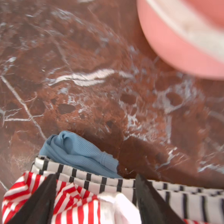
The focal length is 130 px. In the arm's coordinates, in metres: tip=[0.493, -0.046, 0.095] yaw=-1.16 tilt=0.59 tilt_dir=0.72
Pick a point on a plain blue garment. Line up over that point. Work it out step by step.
Plain blue garment: at (76, 150)
Where the gripper would land: (105, 157)
Gap right in the image ≈ -0.036 m
Gap up in the image ≈ 0.006 m
Image right, in the arm's axes = (cos(yaw), sin(yaw)) = (cos(-1.16), sin(-1.16)) = (0.399, -0.917)
Image up, in the arm's axes = (-sin(yaw), cos(yaw)) = (0.917, 0.399)
Move = gap right × image right + gap up × image up = -0.036 × (0.399, -0.917) + 0.006 × (0.917, 0.399) = (-0.009, 0.035) m
Target = tip + move = (0.493, -0.046) + (-0.009, 0.035) = (0.484, -0.011) m
Length of the move = √((-0.009)² + 0.035²) = 0.036 m
Already lined up (within 0.02 m)? 0.036 ≥ 0.02, so no
